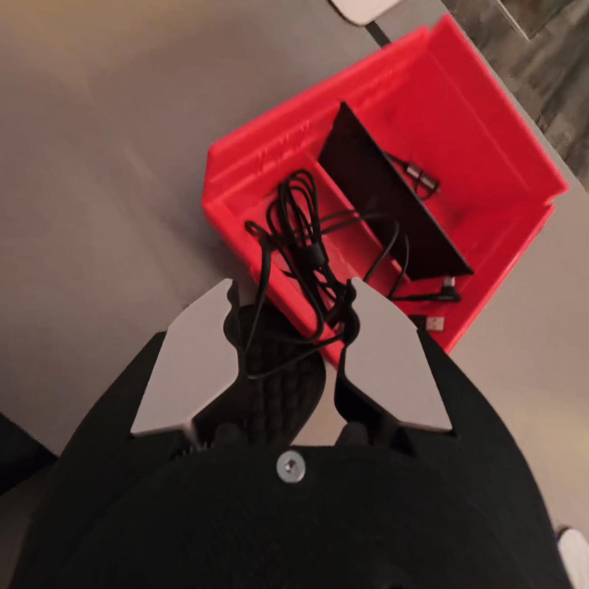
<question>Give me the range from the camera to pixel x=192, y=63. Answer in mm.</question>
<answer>266 millimeters.</answer>
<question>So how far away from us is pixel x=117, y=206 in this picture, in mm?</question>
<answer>227 millimeters.</answer>
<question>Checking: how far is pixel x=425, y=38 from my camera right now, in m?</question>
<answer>0.236 meters.</answer>
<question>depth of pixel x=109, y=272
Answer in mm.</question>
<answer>218 millimeters.</answer>
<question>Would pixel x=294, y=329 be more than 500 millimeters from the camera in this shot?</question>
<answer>No.</answer>
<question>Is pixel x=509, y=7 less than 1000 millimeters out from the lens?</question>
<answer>No.</answer>
